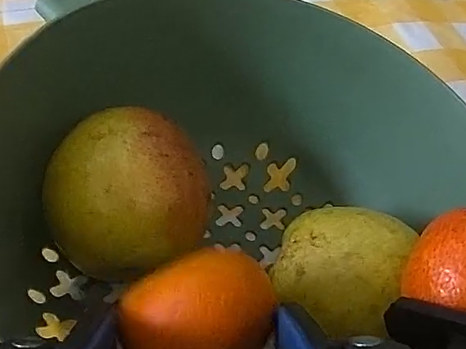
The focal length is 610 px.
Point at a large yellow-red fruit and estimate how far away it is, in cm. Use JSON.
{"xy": [125, 189], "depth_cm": 20.6}
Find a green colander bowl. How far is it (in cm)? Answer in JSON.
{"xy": [278, 49], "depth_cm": 26.1}
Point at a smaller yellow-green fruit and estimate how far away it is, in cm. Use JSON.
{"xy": [339, 268], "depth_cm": 20.1}
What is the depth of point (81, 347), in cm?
11.6
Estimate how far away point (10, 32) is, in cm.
31.8
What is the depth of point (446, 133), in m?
0.238
